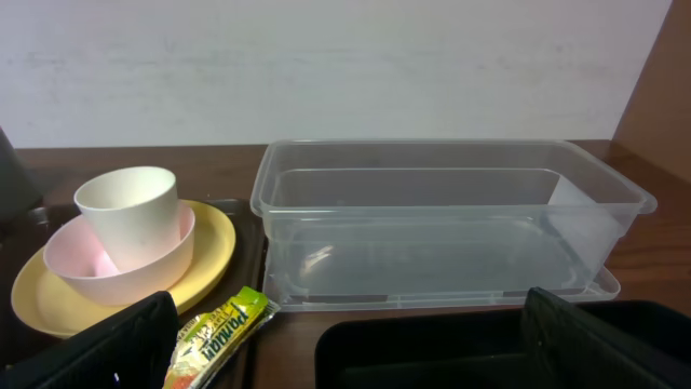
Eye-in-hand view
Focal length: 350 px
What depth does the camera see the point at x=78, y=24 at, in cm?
50.0

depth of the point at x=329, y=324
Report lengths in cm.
28.5

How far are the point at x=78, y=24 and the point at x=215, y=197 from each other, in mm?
331

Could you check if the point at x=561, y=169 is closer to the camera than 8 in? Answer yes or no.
no

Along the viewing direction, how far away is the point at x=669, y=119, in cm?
53.8

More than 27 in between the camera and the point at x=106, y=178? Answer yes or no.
no

